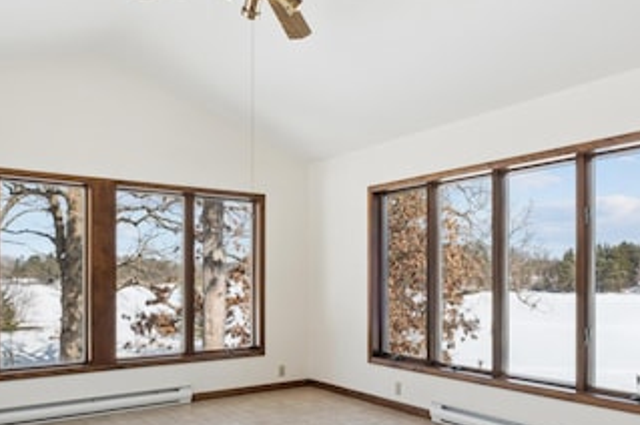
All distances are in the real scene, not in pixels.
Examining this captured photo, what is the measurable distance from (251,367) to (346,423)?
1.82 meters

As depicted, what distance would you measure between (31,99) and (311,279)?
3.33 meters

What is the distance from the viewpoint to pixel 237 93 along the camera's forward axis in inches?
242

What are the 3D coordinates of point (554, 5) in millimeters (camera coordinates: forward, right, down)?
(3484, 1416, -1226)

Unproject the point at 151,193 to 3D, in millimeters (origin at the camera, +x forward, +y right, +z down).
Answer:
(6402, -1706, -152)

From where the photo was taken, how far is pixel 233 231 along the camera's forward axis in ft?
22.4

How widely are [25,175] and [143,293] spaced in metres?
1.51

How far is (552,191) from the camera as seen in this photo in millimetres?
4491

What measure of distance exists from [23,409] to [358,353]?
316 cm

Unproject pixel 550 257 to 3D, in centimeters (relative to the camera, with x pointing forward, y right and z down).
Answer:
(442, 185, 36)

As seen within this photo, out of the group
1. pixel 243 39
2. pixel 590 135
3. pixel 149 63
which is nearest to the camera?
pixel 590 135

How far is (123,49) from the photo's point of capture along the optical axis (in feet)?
19.2

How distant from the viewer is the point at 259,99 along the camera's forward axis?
6.12m

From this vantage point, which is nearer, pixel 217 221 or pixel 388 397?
pixel 388 397

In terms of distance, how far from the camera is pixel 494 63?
4222mm

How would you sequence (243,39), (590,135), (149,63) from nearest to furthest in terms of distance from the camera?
1. (590,135)
2. (243,39)
3. (149,63)

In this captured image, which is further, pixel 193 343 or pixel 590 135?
pixel 193 343

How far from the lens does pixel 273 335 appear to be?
681 centimetres

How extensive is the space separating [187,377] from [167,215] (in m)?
1.74

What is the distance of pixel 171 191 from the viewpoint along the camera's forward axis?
21.2 feet

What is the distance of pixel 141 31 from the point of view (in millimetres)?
5386

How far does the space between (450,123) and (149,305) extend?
3578 mm
